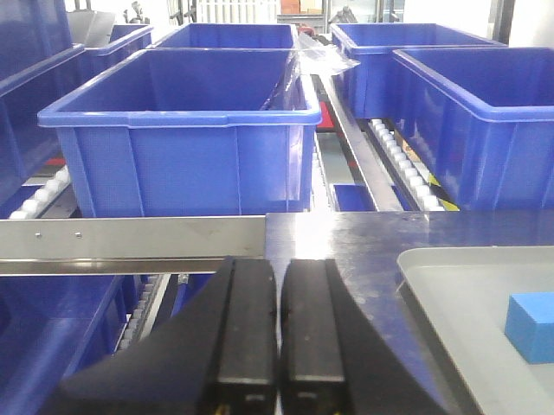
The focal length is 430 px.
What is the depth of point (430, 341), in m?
0.328
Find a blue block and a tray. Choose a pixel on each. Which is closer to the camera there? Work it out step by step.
Blue block: at (529, 325), depth ≈ 29.3 cm
Tray: at (451, 285), depth ≈ 39.0 cm
Depths: 29.3 < 39.0
Closer to the camera: blue block
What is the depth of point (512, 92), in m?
0.929
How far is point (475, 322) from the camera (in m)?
0.342
